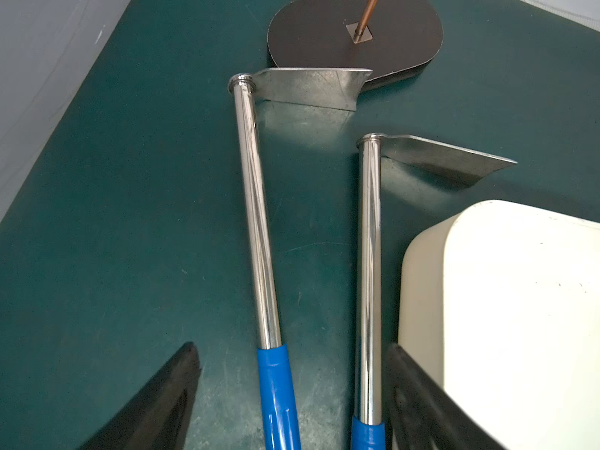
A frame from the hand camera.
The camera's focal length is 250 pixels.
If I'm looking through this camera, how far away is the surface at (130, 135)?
About 0.245 m.
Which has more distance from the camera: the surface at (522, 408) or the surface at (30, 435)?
That would be the surface at (522, 408).
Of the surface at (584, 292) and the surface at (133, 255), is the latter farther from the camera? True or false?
false
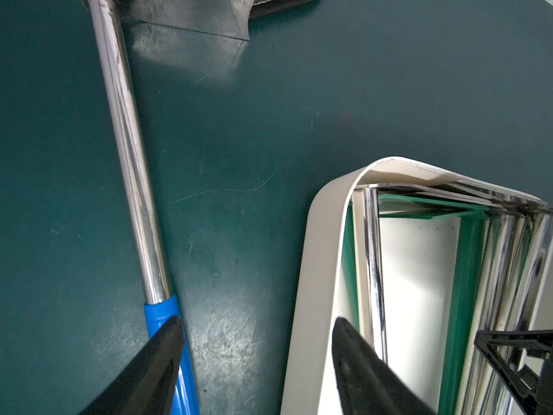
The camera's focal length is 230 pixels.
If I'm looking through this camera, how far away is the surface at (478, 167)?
About 0.321 m.
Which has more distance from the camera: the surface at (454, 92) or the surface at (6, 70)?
That would be the surface at (454, 92).
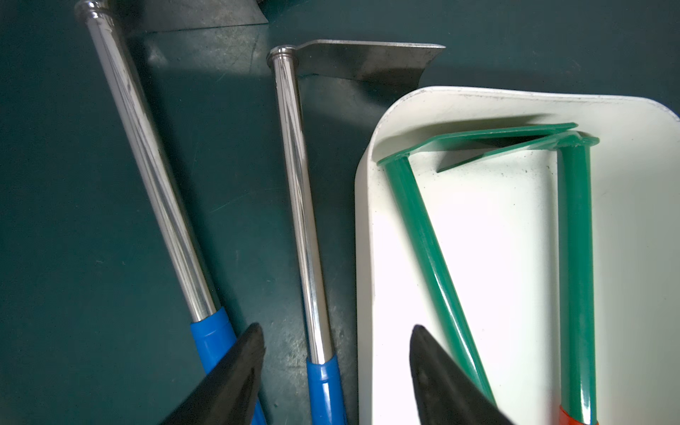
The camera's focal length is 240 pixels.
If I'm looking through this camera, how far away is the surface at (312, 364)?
About 0.187 m.
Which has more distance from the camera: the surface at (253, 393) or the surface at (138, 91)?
That would be the surface at (138, 91).
